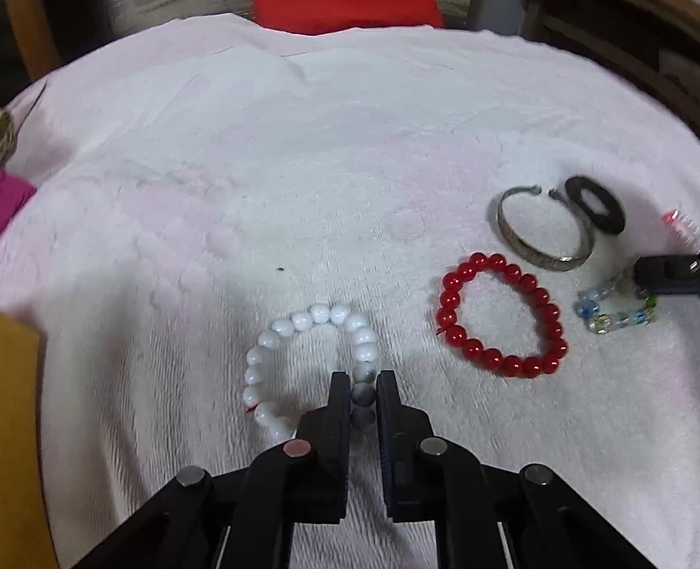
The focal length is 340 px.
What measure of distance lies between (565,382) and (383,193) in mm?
138

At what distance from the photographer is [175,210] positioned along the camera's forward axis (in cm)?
19.1

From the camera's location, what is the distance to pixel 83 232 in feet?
0.622

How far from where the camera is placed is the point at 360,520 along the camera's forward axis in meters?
0.100

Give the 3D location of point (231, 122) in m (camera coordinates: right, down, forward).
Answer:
(-0.102, -0.139, 0.258)

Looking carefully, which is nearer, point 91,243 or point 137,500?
point 137,500

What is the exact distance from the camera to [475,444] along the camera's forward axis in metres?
0.114

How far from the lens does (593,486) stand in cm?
9.5

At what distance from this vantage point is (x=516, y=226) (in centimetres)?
17.4

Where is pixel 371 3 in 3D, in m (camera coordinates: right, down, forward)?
(0.040, -0.574, 0.522)

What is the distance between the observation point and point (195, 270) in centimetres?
16.7

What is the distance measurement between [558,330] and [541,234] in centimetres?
6.2

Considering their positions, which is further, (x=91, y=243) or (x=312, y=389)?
(x=91, y=243)

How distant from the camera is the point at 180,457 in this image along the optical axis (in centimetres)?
11.3

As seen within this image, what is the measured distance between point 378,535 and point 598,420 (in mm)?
103

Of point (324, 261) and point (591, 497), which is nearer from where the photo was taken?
point (591, 497)

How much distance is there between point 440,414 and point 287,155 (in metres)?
0.181
